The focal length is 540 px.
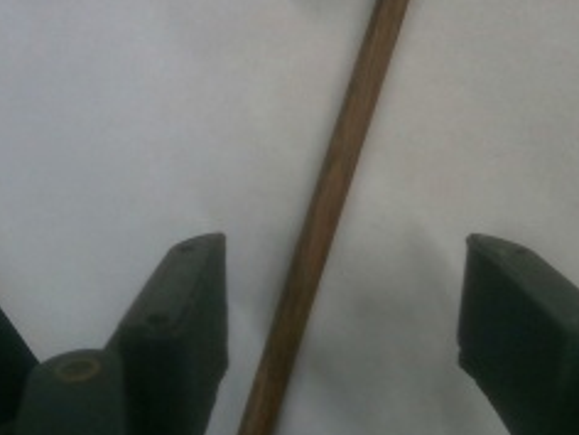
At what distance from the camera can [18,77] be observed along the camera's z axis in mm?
118

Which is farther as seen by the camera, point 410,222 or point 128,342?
point 410,222

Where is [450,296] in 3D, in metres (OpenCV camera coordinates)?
(0.036, 0.018, 0.119)

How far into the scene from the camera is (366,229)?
0.12 m

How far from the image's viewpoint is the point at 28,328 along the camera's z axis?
121 mm

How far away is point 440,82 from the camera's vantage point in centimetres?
11.7

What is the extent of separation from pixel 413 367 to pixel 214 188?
60mm

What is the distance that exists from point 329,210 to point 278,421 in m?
0.05

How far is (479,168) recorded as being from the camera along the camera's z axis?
118 mm

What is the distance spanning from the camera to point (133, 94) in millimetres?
118

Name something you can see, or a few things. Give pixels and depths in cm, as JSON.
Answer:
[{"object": "brown chopstick", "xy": [325, 205], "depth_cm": 11.6}]

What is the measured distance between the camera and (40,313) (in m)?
0.12

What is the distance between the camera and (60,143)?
0.12 metres

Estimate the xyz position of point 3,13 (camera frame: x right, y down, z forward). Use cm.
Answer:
(-6.2, -4.4, 11.8)

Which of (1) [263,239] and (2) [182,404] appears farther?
(1) [263,239]

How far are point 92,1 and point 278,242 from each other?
0.217ft

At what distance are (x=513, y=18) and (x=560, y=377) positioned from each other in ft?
0.27
